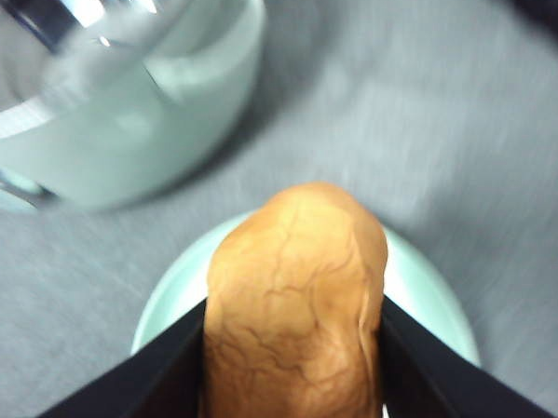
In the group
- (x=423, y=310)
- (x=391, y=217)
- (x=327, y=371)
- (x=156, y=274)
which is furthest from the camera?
(x=156, y=274)

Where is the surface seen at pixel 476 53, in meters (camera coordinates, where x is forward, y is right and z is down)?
(0.298, 0.141, -0.111)

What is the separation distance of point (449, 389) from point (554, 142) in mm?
258

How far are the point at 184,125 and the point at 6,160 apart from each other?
0.09 meters

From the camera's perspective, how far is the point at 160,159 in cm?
25.8

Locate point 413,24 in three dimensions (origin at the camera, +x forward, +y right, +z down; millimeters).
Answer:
(312, 100, -137)

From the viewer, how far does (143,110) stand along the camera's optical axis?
21.9 centimetres

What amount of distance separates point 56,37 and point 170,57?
18.1 centimetres

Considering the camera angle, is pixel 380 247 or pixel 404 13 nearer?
pixel 380 247

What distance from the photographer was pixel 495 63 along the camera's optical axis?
29.3 centimetres

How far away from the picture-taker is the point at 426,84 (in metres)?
0.30

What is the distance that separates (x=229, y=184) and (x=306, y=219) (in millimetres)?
213

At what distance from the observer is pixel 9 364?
0.985 ft

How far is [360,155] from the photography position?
293mm

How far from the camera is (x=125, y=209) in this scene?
31.6 cm

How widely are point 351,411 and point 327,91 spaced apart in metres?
0.26

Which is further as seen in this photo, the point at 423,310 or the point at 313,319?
the point at 423,310

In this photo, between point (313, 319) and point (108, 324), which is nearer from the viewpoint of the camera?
point (313, 319)

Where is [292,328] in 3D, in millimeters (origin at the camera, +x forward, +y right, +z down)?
(88, 3, 25)

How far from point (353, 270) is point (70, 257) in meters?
0.28

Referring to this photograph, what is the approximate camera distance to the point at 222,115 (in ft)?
0.89

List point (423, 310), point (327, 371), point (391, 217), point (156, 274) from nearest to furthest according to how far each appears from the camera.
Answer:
point (327, 371)
point (423, 310)
point (391, 217)
point (156, 274)

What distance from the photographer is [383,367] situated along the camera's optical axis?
0.10 metres
